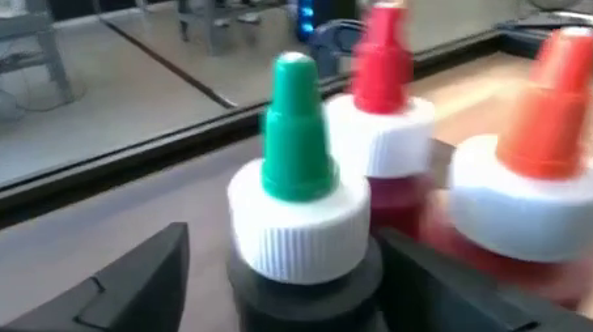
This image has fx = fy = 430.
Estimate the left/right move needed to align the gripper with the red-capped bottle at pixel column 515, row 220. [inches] 2.0 inches right.
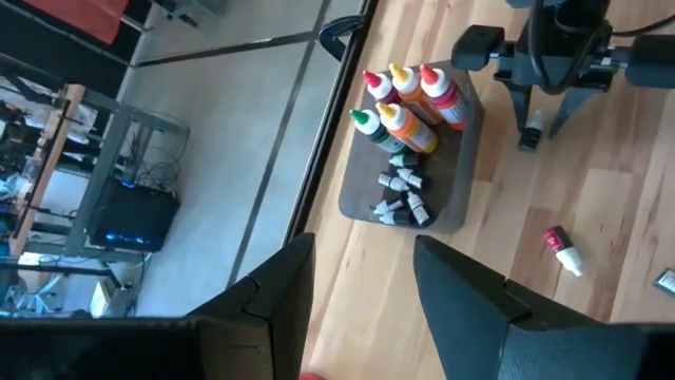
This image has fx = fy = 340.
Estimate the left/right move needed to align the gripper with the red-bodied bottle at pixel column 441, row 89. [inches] 3.9 inches right.
